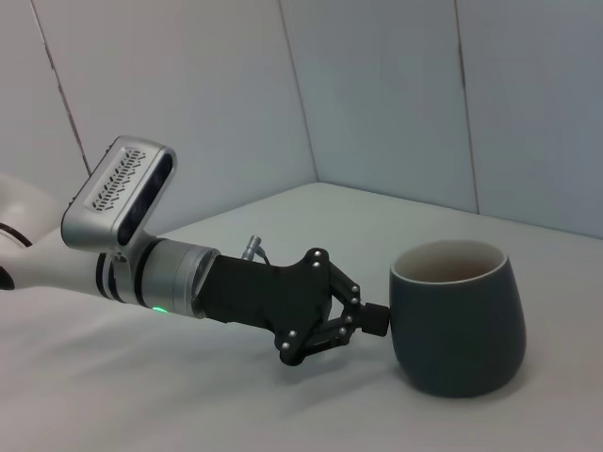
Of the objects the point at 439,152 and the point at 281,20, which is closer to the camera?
the point at 439,152

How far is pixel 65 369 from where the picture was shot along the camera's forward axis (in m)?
0.552

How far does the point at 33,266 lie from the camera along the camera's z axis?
459 mm

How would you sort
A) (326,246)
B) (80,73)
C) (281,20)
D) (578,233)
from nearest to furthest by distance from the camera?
(578,233) → (326,246) → (80,73) → (281,20)

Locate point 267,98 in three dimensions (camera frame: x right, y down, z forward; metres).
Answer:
(-0.072, -0.228, 1.009)

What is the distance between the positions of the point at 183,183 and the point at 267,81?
232 mm

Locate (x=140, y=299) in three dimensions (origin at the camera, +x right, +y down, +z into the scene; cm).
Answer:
(-12.6, 5.5, 43.2)

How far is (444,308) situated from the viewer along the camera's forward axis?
1.213 feet

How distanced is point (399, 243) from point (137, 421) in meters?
0.365

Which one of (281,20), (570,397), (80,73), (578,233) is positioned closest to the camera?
(570,397)

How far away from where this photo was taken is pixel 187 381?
485 mm

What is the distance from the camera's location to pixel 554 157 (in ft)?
1.956

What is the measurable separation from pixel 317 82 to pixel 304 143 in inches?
5.19

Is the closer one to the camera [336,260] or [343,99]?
[336,260]

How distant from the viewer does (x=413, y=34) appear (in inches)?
28.28

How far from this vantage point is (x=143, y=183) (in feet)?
1.284

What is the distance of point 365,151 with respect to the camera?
0.903 metres

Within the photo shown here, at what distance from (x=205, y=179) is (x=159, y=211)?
95mm

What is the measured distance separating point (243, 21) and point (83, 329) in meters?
0.582

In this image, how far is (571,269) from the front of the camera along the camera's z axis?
53.6 cm

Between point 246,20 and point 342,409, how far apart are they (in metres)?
0.745

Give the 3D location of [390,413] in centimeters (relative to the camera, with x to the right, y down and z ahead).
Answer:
(5.7, 12.8, 39.4)

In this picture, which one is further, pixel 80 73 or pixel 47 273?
pixel 80 73
